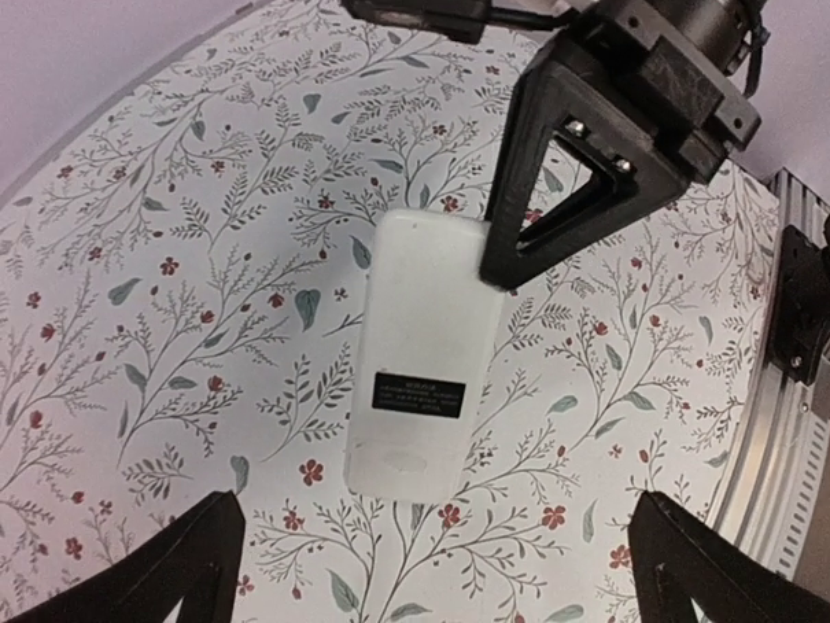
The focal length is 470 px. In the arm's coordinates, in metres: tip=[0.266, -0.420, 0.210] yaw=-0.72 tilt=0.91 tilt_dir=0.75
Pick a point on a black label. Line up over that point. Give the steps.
Black label: pixel (398, 393)
Going straight down, the gripper lands at: (394, 512)
Offset right in the image ~ -0.005 m
Offset up in the image ~ 0.050 m
Image right, in the arm's axes = (cos(yaw), sin(yaw)) = (cos(-0.72), sin(-0.72)) = (0.752, -0.659)
Image up, in the arm's axes = (-sin(yaw), cos(yaw)) = (0.659, 0.752)
Move = offset right * image right + offset up * image up = -0.005 * (0.752, -0.659) + 0.050 * (0.659, 0.752) = (0.029, 0.041) m
Target = tip + move = (0.266, -0.420) + (0.029, 0.041) = (0.295, -0.379) m
Distance to move = sqrt(0.029**2 + 0.041**2) = 0.050 m
Lined up before moving (within 0.02 m)? 0.050 >= 0.02, so no
